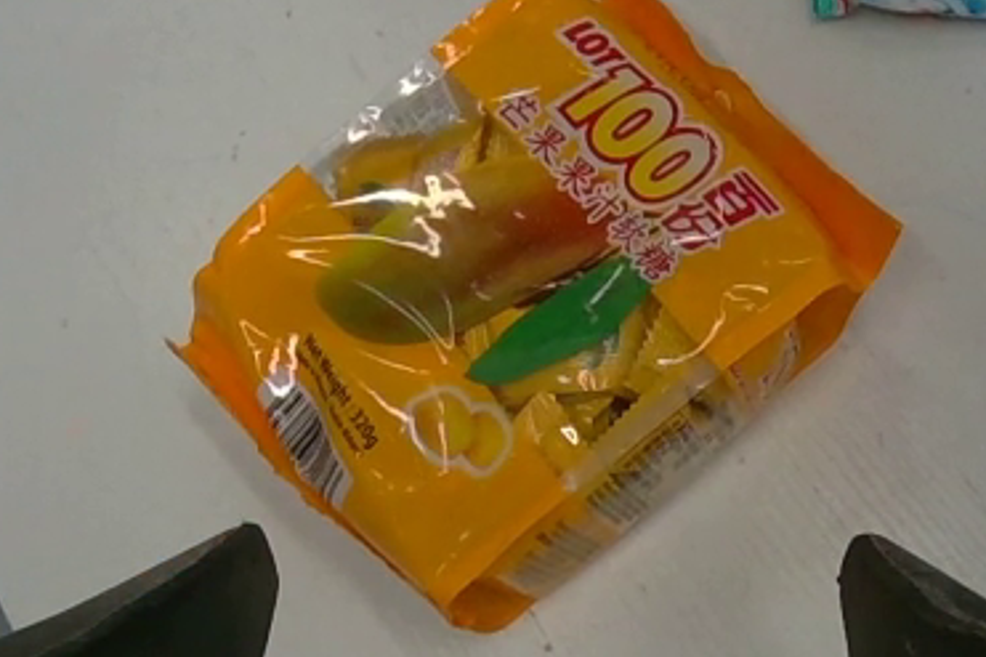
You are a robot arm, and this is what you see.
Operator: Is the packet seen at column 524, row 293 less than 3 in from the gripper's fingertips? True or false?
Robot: false
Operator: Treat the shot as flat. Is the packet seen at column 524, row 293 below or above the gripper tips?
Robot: above
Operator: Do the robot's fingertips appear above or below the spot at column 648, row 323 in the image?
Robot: below
